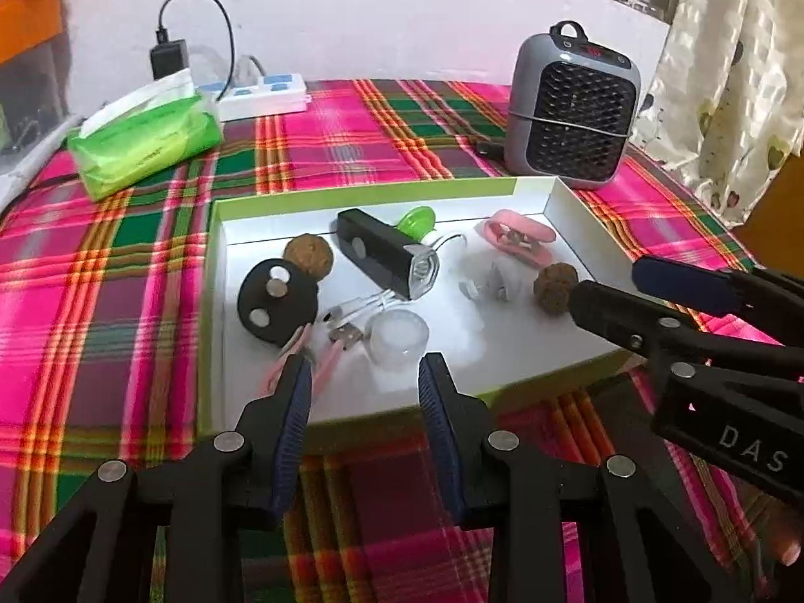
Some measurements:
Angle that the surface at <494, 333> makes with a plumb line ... 88°
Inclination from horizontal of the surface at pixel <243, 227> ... 87°
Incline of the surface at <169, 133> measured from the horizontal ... 27°
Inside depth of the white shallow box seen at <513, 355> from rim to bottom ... 1.3 inches
